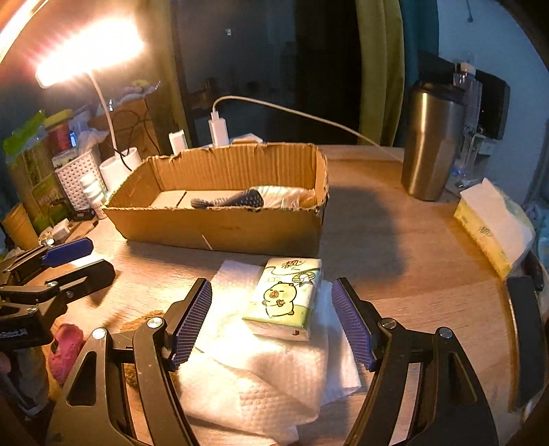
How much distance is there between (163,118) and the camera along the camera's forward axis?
420mm

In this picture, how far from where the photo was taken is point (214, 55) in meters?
0.519

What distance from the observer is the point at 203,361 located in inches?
5.20

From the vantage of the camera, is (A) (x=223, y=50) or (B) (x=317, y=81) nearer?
(A) (x=223, y=50)

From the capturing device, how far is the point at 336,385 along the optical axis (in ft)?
0.347

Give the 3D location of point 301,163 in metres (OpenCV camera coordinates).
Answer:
(0.037, -0.077, 0.259)

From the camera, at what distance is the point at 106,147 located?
34.6 centimetres

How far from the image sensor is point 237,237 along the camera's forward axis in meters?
0.194

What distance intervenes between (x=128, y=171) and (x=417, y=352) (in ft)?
1.526

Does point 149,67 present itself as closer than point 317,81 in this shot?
Yes

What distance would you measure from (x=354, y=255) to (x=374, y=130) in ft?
2.410

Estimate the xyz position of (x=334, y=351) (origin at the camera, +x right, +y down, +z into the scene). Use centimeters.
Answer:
(4.4, 9.0, 12.5)

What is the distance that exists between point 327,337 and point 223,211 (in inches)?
4.89

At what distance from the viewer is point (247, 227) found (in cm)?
17.9

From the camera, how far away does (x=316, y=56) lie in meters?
0.589

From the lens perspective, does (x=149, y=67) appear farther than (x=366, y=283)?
Yes

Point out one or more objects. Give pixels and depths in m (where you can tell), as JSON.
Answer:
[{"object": "yellow tissue box", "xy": [490, 226]}, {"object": "green-and-white tissue pack", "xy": [284, 298], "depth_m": 0.139}, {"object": "steel tumbler", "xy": [432, 144], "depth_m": 0.193}, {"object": "white paper towel", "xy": [260, 370], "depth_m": 0.113}, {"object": "cardboard box", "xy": [223, 226], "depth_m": 0.182}, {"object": "grey knit glove", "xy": [230, 201], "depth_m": 0.163}]

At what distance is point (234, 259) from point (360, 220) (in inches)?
5.87
